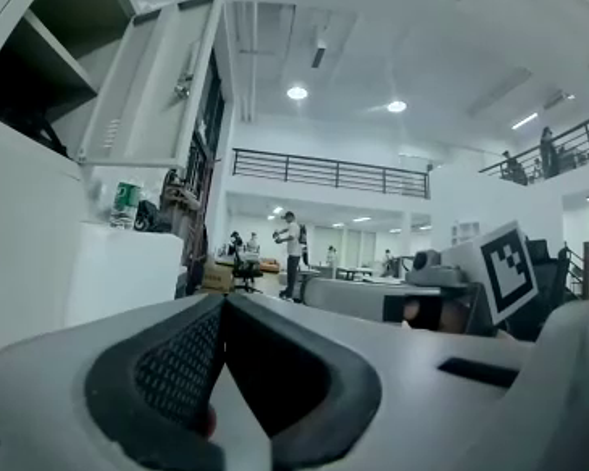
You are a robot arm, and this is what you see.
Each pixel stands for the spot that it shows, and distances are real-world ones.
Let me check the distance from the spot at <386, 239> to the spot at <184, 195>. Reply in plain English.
Going straight from the spot at <386, 239> to the spot at <184, 195> covers 605 centimetres.
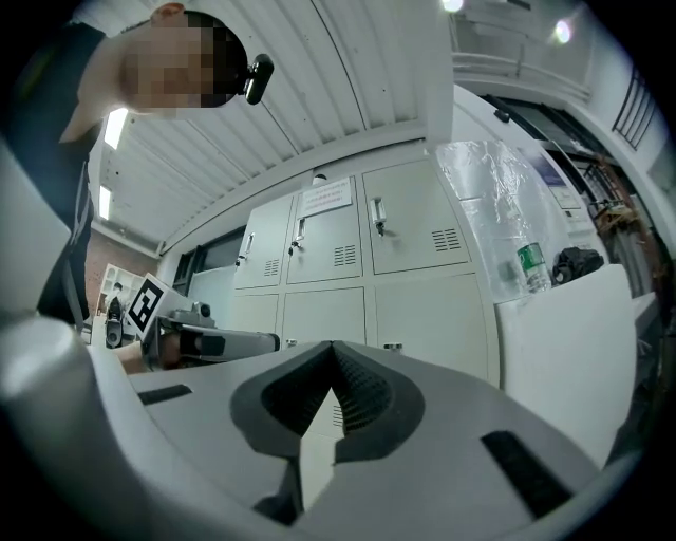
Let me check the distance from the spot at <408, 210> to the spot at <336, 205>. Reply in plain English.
Going straight from the spot at <408, 210> to the spot at <336, 205> covers 25 centimetres.
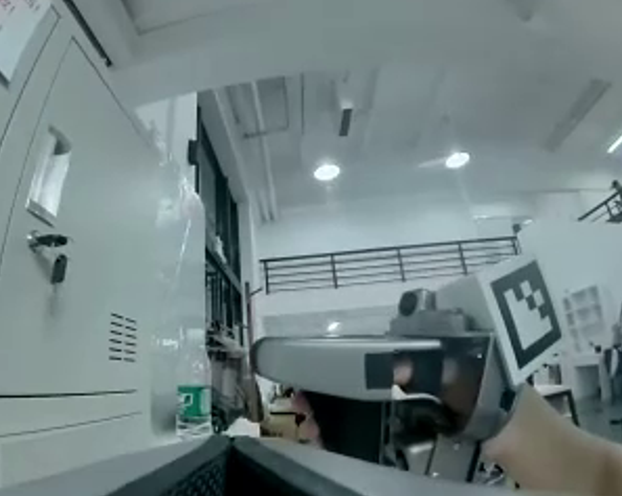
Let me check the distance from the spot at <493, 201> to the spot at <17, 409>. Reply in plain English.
Going straight from the spot at <493, 201> to the spot at <17, 409> covers 786 centimetres.
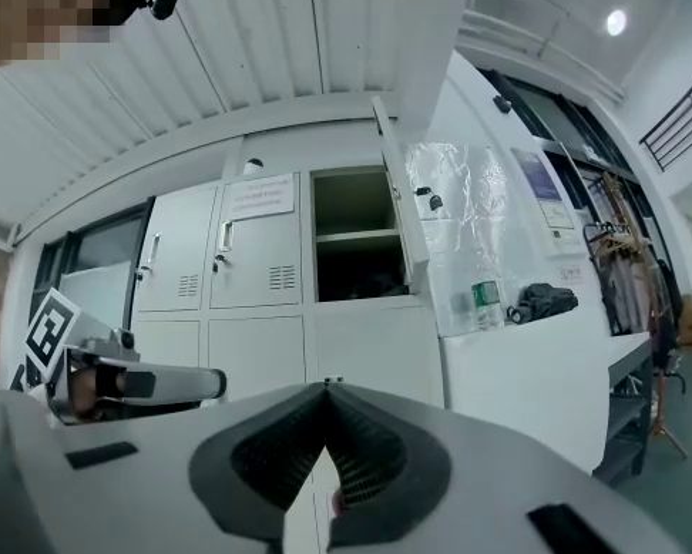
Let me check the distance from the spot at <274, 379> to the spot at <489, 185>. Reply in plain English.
Going straight from the spot at <274, 379> to the spot at <489, 185> covers 91 centimetres.
